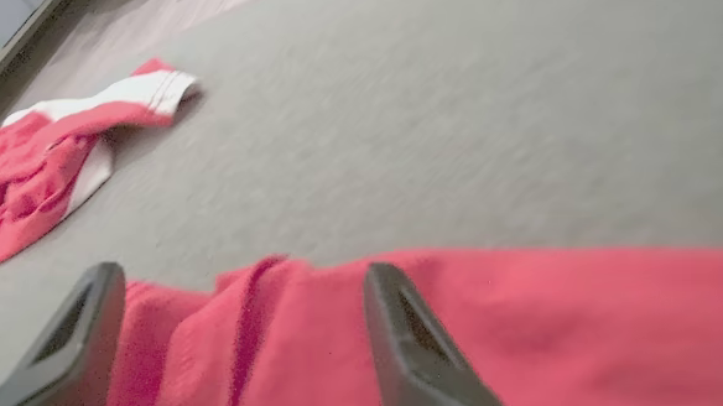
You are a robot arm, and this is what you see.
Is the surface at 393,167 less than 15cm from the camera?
No

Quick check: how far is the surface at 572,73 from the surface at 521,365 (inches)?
4.8in

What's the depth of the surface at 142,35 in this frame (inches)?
72.8in

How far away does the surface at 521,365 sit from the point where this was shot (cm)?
15.3cm

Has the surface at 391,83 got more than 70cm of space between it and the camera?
No

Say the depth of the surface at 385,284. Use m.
0.109m

